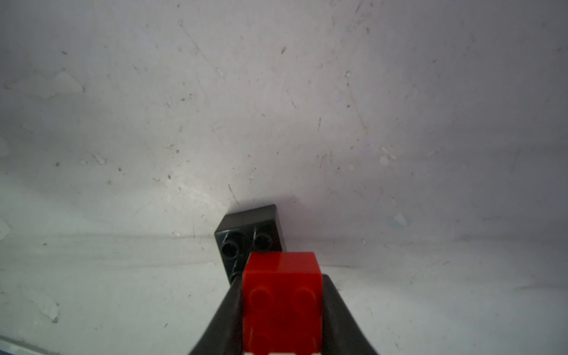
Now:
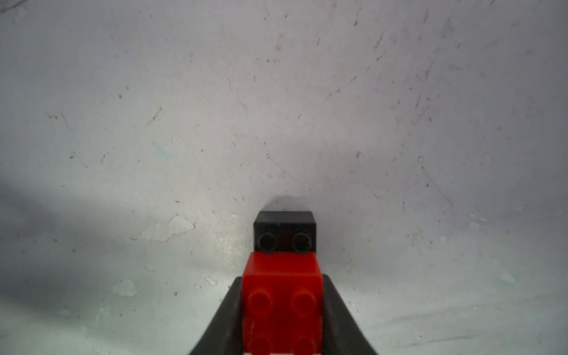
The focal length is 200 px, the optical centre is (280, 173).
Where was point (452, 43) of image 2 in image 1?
out of view
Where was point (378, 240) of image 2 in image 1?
[287, 154]
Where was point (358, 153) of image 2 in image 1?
[284, 48]
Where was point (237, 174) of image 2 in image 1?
[142, 38]
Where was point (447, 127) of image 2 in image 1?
[383, 44]
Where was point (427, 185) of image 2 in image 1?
[347, 106]
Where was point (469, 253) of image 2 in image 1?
[372, 188]
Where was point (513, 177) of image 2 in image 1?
[432, 119]
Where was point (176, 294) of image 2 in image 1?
[59, 165]
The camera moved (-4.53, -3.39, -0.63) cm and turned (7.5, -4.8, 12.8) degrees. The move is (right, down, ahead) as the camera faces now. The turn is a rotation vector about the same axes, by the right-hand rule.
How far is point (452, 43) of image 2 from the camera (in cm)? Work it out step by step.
In image 1: out of view, so can't triangulate
Depth ≈ 10.5 cm
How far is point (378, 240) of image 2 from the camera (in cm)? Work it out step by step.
In image 1: (287, 154)
Lens distortion: small
Corrected for the turn = (287, 154) rotated by (-7.5, 4.8, -12.8) degrees = (302, 177)
Disparity in x = 302 - 378 = -76 px
Pixels from centre = 302 - 280 = 22 px
Depth = (focal length × move right - pixels from centre × move ahead) / disparity = (200 × (-4.53) - 22 × (-0.63)) / (-76) = (-906 - (-13.86)) / (-76) = -892.14 / (-76) = 11.7 cm
